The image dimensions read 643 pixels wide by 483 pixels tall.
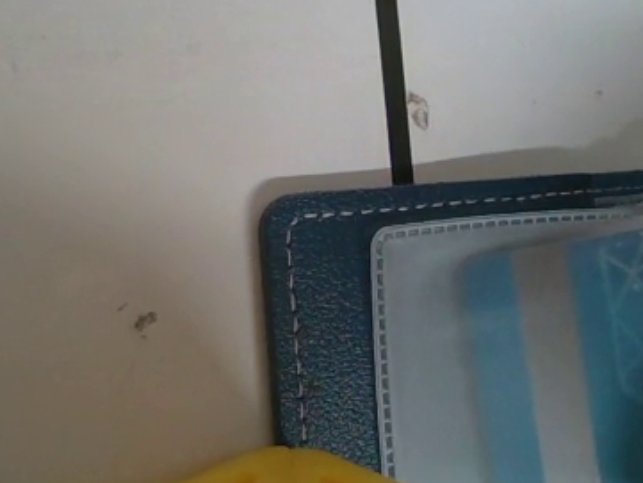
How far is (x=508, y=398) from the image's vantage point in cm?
10.6

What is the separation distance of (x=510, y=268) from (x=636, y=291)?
0.072 feet

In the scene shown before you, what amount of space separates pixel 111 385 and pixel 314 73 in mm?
50

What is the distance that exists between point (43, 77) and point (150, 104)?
0.013 meters

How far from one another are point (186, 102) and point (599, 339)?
0.237 feet

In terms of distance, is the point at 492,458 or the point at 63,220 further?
the point at 492,458

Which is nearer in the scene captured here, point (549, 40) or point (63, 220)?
point (63, 220)

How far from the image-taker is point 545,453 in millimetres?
109

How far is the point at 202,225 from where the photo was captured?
9.1cm

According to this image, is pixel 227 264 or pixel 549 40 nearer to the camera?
pixel 227 264

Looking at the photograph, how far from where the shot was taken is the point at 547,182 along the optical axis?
11.4 cm

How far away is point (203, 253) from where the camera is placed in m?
0.091

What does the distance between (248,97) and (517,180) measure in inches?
1.76

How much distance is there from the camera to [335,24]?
100mm

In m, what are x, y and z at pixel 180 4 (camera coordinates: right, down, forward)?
(-0.018, -0.030, 0.089)

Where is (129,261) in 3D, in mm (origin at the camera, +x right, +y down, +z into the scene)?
(-24, 2, 86)

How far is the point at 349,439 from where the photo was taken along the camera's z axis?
9.6 centimetres

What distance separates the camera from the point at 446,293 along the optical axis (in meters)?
0.103

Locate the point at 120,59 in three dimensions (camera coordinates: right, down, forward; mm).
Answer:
(-25, -22, 85)

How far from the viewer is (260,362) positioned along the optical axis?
0.312ft
